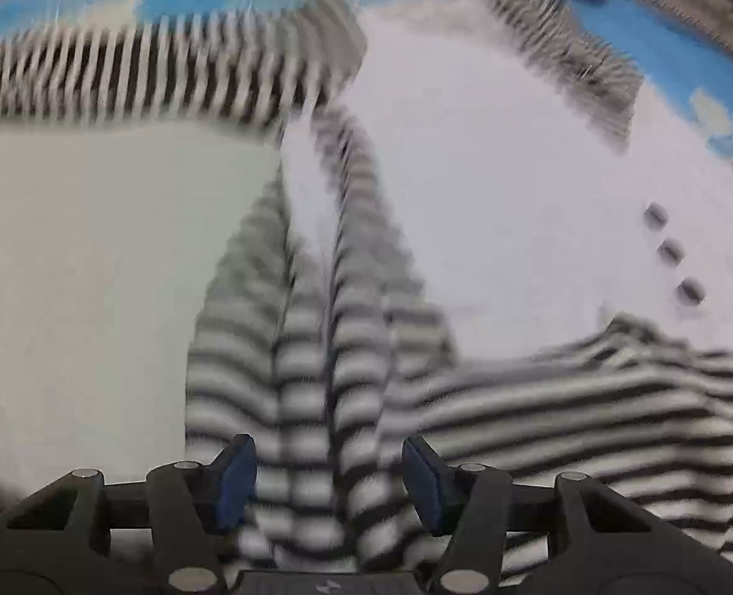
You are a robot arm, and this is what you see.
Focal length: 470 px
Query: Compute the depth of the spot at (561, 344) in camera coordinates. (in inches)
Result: Approximately 9.5 inches.
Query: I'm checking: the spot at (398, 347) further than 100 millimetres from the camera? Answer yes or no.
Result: Yes
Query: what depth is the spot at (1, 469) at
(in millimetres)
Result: The camera is 163 millimetres from the spot at (1, 469).
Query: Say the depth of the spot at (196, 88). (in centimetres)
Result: The spot at (196, 88) sits about 33.1 centimetres away.
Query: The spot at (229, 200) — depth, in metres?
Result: The spot at (229, 200) sits about 0.274 metres away.
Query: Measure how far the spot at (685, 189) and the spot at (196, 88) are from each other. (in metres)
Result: 0.463 metres or so.
